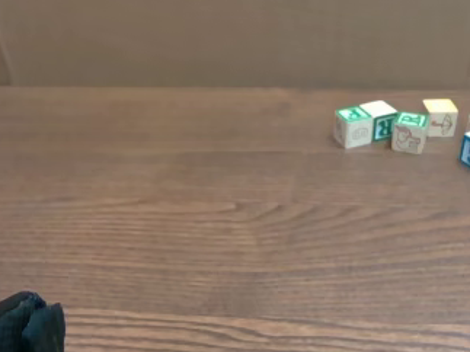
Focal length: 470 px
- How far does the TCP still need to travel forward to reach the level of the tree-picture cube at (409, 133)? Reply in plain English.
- Along the tool axis, the tree-picture cube at (409, 133) sits beyond the tool tip by 0.348 m.
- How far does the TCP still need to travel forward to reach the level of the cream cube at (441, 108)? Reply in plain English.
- Along the tool axis, the cream cube at (441, 108) sits beyond the tool tip by 0.381 m.
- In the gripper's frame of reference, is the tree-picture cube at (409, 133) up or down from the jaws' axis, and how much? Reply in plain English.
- The up/down move of the end effector in its own frame that lines it up with the tree-picture cube at (409, 133) is 0.110 m down.
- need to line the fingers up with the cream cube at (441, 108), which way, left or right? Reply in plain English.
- With respect to the fingers, the cream cube at (441, 108) is located on the right.
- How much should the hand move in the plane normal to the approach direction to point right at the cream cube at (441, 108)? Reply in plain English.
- In gripper coordinates, pointing the fingers straight at the cream cube at (441, 108) calls for a shift of 0.163 m right and 0.097 m down.
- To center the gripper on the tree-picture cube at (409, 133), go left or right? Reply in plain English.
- Compared with the jaws, the tree-picture cube at (409, 133) is off to the right.
